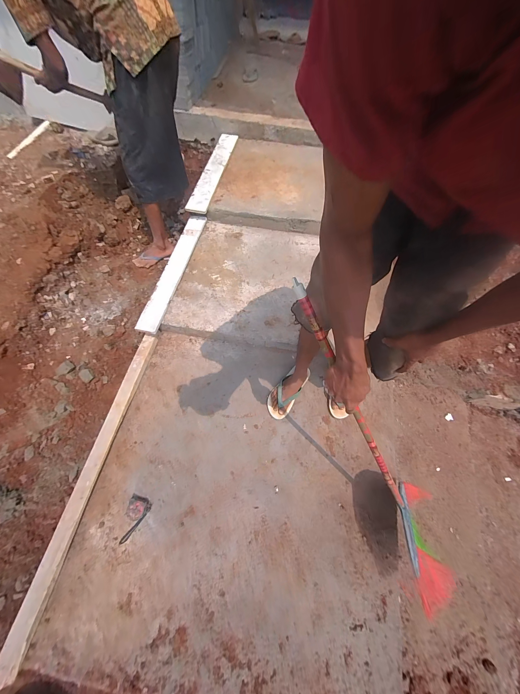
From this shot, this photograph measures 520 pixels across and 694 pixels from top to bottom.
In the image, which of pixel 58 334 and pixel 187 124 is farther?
pixel 187 124

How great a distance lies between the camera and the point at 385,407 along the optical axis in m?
1.11

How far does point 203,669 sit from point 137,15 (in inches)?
87.43

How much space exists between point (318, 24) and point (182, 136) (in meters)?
2.17

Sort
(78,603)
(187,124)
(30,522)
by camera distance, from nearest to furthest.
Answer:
(78,603) → (30,522) → (187,124)

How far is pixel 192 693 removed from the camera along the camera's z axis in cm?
73.9

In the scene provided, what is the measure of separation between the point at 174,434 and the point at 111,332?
27.13 inches

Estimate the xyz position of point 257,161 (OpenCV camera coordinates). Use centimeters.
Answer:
(-1.7, -125.0, 160.9)

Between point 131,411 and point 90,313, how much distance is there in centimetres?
69.4

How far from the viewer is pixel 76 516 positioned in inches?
34.52

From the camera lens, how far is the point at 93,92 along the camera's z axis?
128.3 centimetres

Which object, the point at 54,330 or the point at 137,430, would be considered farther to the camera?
the point at 54,330

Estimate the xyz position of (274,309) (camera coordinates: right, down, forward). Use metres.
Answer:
(0.072, -0.188, 1.203)

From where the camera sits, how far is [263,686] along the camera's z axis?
749 mm

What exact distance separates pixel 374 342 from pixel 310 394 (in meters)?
0.42

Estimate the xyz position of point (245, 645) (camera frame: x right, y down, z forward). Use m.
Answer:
(-0.048, 0.975, 0.783)

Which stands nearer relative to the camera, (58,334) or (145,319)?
(145,319)

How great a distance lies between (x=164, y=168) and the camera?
127.5 cm

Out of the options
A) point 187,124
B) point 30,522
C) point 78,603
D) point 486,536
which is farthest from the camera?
point 187,124

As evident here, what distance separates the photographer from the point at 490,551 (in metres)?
1.11

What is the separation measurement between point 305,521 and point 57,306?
166.7 cm

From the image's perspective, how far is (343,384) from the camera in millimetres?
473

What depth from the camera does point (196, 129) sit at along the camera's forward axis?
5.656 ft
